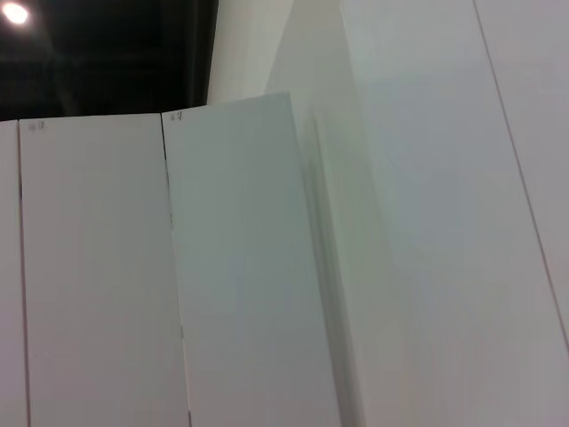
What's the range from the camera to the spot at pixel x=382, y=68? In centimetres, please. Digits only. 89.1
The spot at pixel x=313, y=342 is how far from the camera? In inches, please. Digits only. 48.7
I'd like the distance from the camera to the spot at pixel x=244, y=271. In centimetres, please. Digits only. 130.6
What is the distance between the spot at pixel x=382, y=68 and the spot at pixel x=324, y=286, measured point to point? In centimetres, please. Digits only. 61.2
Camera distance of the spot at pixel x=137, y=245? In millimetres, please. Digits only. 1348
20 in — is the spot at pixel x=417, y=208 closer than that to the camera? No
